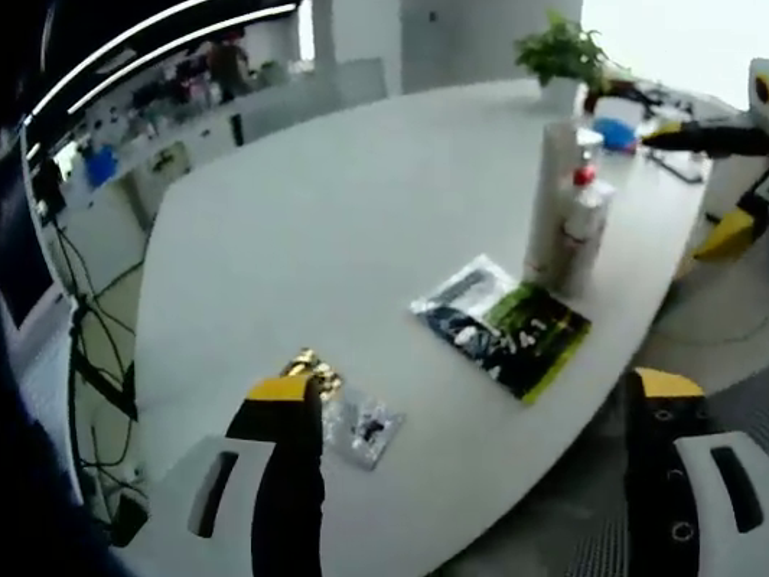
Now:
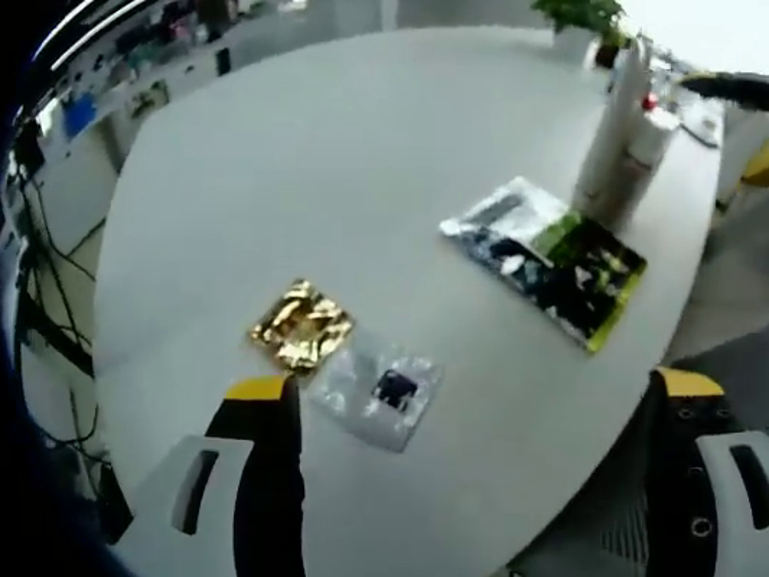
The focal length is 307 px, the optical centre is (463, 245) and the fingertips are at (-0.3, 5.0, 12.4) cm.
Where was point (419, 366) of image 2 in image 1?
[386, 412]
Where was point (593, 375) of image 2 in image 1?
[528, 423]
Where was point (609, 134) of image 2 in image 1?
[543, 215]
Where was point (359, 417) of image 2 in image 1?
[342, 446]
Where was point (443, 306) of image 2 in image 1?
[408, 369]
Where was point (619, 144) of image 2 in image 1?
[555, 222]
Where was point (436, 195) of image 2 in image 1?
[411, 277]
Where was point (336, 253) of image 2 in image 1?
[331, 327]
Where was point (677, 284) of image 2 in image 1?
[626, 337]
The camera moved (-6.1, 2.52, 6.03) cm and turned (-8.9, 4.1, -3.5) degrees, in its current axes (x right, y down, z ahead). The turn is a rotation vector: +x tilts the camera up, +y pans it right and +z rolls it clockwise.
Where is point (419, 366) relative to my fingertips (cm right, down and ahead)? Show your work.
In image 1: (386, 412)
Lens distortion: too large to triangulate
Depth by eye ≈ 17.9 cm
Right of the camera ≈ -2.7 cm
Down from the camera ≈ 7.5 cm
From the fingertips = (right, down, depth) - fingertips = (-2.7, 7.5, 17.9) - (-0.3, 5.0, 12.4) = (-2.4, 2.5, 5.5) cm
Between the fingers? no
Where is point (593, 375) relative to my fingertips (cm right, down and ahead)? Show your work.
In image 1: (528, 423)
Lens distortion: too large to triangulate
Depth by eye ≈ 18.3 cm
Right of the camera ≈ 8.9 cm
Down from the camera ≈ 8.9 cm
From the fingertips = (right, down, depth) - fingertips = (8.9, 8.9, 18.3) - (-0.3, 5.0, 12.4) = (9.2, 3.9, 5.9) cm
Between the fingers? no
